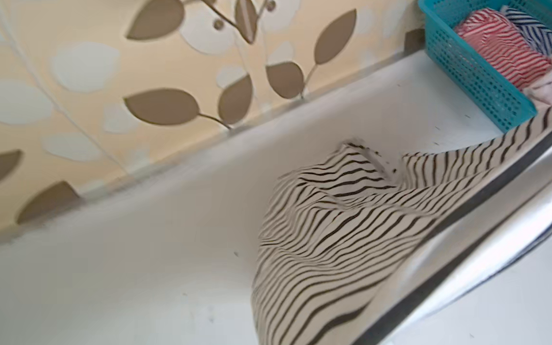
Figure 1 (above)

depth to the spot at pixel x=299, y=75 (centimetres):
65.8
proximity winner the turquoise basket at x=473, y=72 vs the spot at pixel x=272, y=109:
turquoise basket at x=473, y=72
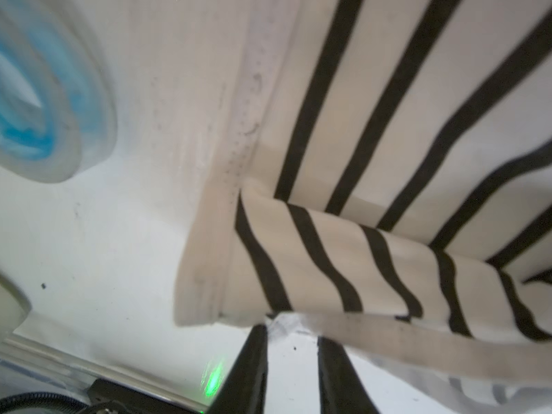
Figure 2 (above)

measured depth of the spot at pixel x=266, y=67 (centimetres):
6.3
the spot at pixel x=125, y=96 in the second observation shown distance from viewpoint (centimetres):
7.8
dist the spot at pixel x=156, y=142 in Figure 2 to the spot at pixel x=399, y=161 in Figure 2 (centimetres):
8.1
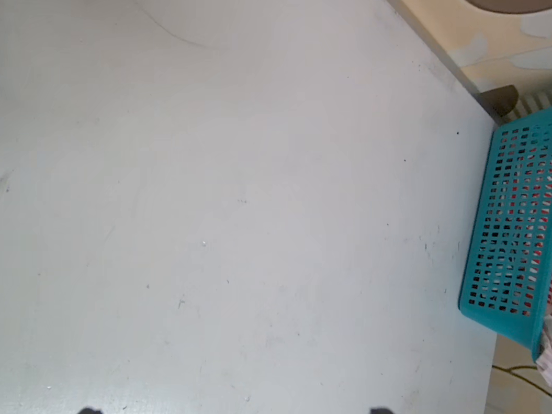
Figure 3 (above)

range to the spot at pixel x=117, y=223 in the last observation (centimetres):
20.9
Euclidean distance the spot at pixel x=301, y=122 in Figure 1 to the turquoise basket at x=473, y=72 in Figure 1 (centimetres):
33.4
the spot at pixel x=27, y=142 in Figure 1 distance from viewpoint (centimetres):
53.4
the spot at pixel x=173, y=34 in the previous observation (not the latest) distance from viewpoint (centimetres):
6.5
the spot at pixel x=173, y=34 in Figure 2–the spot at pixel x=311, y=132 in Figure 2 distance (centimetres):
4.5
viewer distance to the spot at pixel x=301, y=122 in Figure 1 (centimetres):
63.4
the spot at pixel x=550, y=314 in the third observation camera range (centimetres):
49.9
